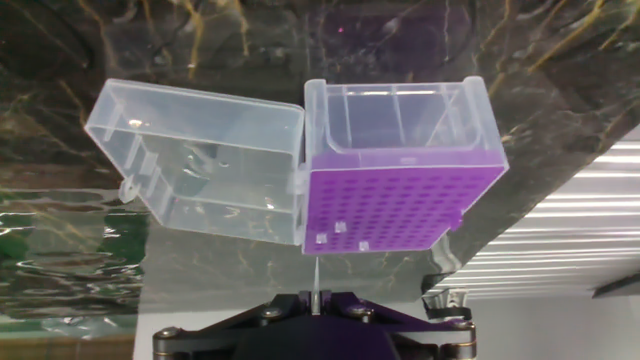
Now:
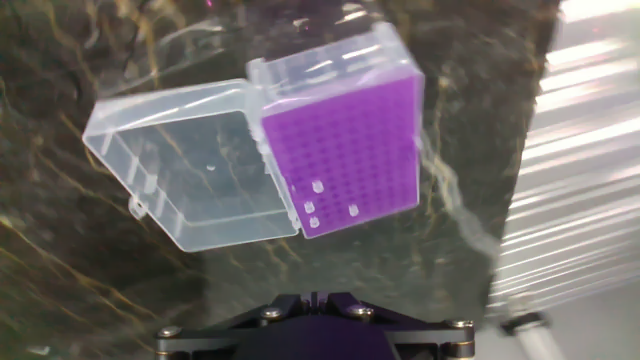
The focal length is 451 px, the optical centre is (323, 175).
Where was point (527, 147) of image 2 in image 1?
[544, 200]
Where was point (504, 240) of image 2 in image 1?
[475, 255]
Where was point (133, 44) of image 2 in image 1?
[176, 33]
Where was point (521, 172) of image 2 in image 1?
[525, 216]
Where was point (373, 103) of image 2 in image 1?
[441, 180]
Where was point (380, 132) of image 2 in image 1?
[431, 200]
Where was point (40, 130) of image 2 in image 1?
[29, 90]
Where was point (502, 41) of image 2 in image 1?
[584, 121]
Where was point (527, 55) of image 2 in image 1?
[599, 134]
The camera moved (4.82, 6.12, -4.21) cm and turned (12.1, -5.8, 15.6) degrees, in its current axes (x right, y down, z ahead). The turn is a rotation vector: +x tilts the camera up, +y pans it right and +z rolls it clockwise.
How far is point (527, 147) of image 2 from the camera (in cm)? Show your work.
In image 1: (544, 200)
Lens distortion: small
Without the rotation = (544, 200) rotated by (-12.1, 5.8, -15.6) degrees = (621, 228)
Shift in x = 621 - 527 = 94 px
Pixels from centre = 621 - 323 = 298 px
Depth = (focal length * move right - pixels from centre * move ahead) / shift = (451 * 4.82 - 298 * (-4.21)) / 94 = (2173.82 - (-1254.58)) / 94 = 3428.4 / 94 = 36.5 cm
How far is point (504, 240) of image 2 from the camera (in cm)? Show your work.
In image 1: (475, 255)
Lens distortion: small
Without the rotation = (475, 255) rotated by (-12.1, 5.8, -15.6) degrees = (569, 307)
Shift in y = 307 - 240 = 67 px
Pixels from centre = 307 - 175 = 132 px
Depth = (focal length * move down - pixels from centre * move ahead) / shift = (451 * 6.12 - 132 * (-4.21)) / 67 = (2760.12 - (-555.72)) / 67 = 3315.84 / 67 = 49.5 cm
